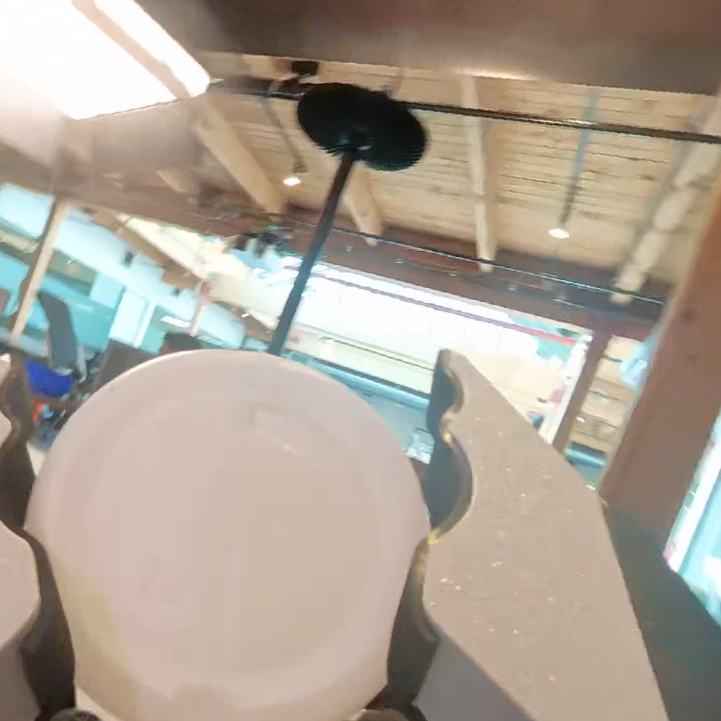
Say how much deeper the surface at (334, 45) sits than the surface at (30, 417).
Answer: 236cm
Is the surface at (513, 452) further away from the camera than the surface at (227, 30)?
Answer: No
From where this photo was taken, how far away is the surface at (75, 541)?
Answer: 9cm
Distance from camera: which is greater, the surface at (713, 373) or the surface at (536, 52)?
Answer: The surface at (536, 52)
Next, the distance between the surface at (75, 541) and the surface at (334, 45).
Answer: 269cm
